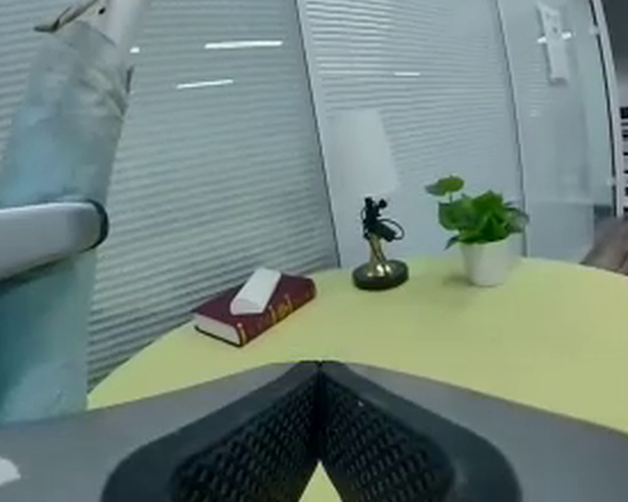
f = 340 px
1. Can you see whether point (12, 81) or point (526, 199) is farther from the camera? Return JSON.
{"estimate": "point (526, 199)"}
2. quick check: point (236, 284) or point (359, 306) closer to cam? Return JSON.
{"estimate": "point (359, 306)"}
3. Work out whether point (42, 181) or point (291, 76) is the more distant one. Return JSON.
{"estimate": "point (291, 76)"}
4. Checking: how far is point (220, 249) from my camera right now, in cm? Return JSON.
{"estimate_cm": 84.3}
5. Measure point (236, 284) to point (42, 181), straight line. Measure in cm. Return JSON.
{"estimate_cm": 75.3}
